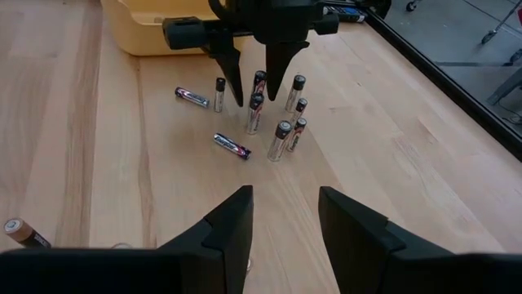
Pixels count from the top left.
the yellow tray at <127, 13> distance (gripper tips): 31.7 cm
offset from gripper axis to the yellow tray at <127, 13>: 17.1 cm to the left / 9.6 cm up
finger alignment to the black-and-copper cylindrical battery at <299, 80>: 3.1 cm to the right / 2.2 cm up
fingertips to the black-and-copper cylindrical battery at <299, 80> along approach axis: 22.0 cm
